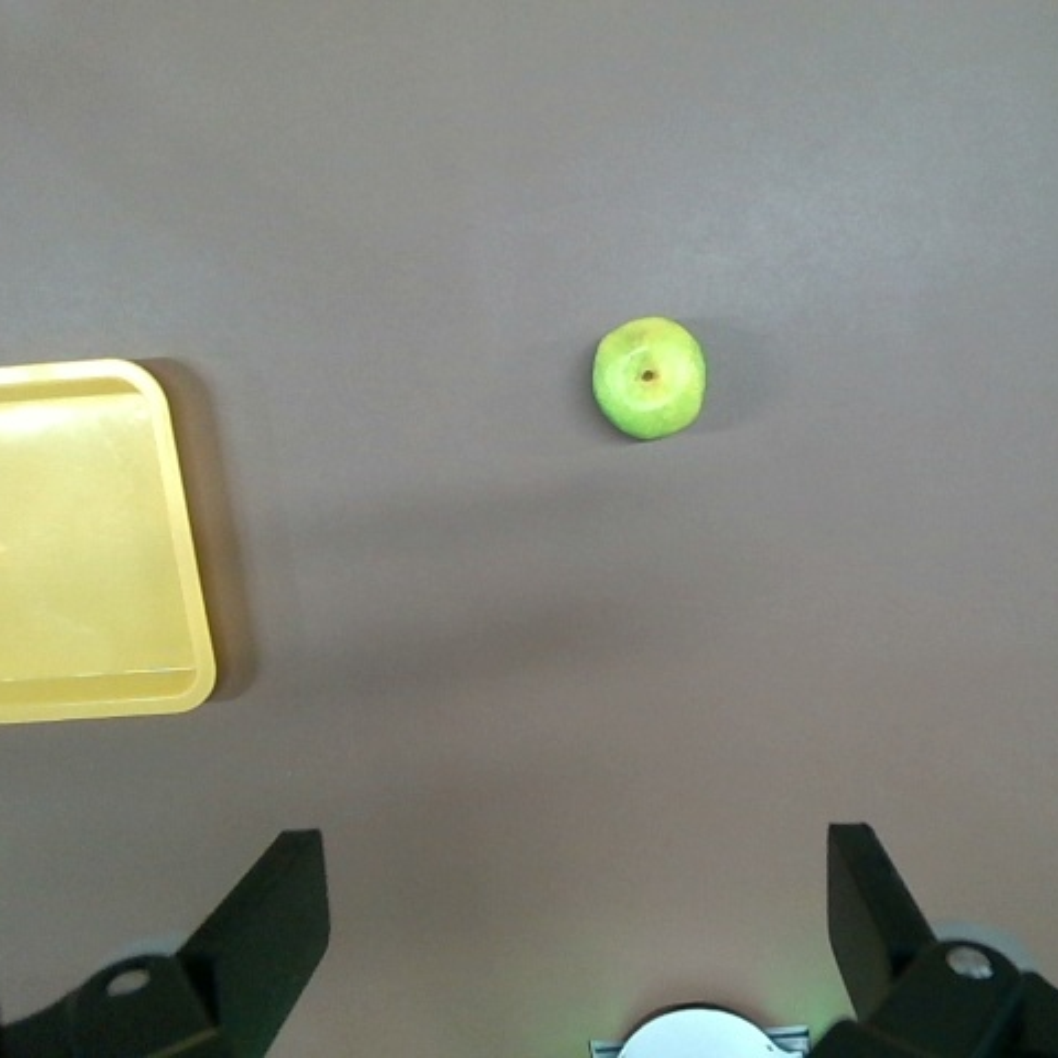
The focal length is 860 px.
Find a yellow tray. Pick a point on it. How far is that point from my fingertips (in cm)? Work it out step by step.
Where the fingertips would meet: pixel (577, 843), depth: about 16.4 cm
Yellow tray: pixel (62, 589), depth: about 64.9 cm
Forward = object depth - fingertip depth = 64.9 - 16.4 = 48.5 cm
Right of the fingertips: about -42.7 cm
Down from the fingertips: about -1.6 cm
Distance = sqrt(forward^2 + right^2 + down^2) = sqrt(48.5^2 + (-42.7)^2 + (-1.6)^2) = 64.6 cm
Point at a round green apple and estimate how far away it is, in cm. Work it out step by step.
Pixel: (651, 364)
Edges: (650, 318), (650, 439)
Apparent size = 439 - 318 = 121 px
True size: about 7.7 cm
Depth = focal length * true size / apparent size = 860 * 7.7 / 121 = 54.7 cm
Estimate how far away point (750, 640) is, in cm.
64.3
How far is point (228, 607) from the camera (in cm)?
65.0
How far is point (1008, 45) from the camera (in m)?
0.551
